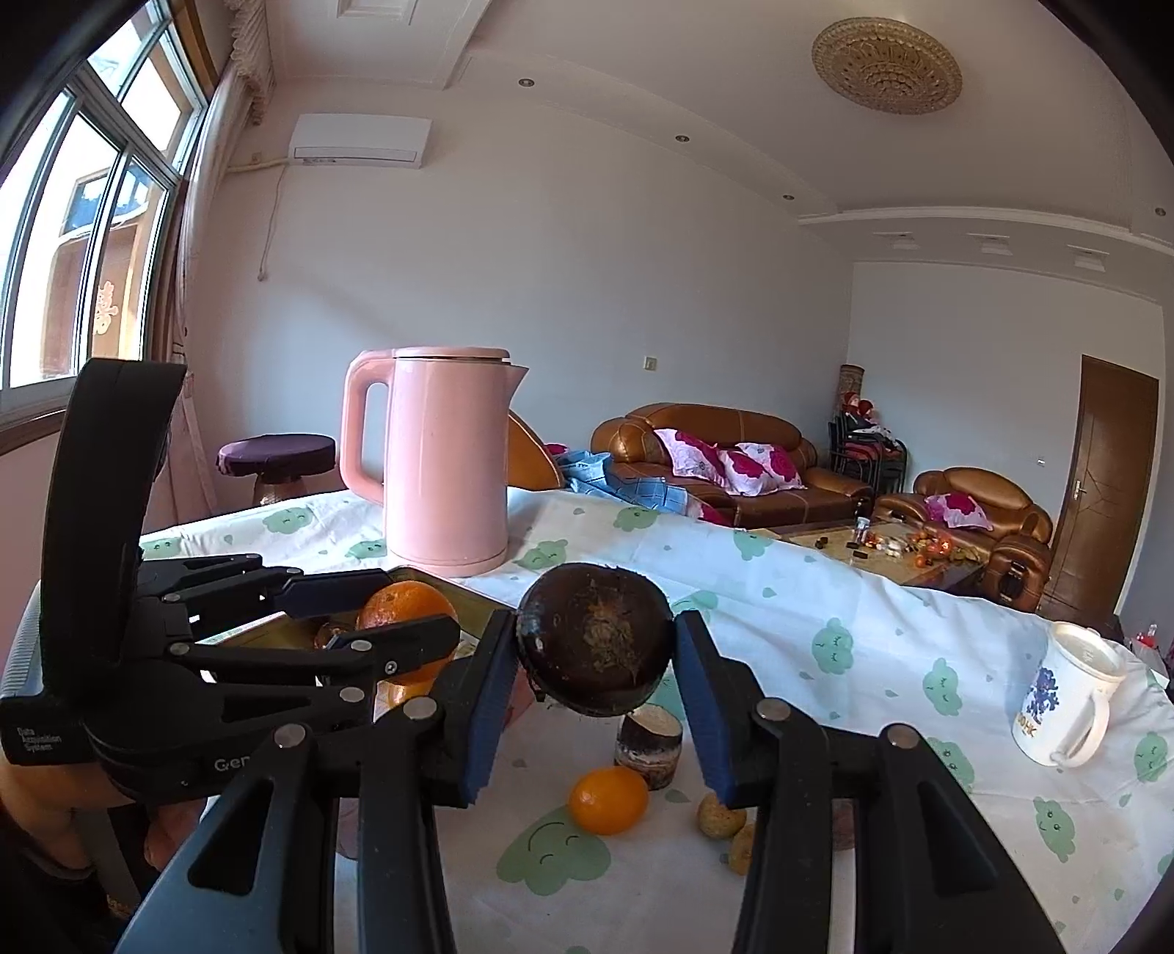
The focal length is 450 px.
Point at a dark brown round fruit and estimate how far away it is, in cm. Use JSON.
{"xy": [595, 639], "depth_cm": 10.6}
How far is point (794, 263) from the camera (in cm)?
336.3
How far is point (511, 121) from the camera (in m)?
2.013
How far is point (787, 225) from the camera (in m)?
3.216
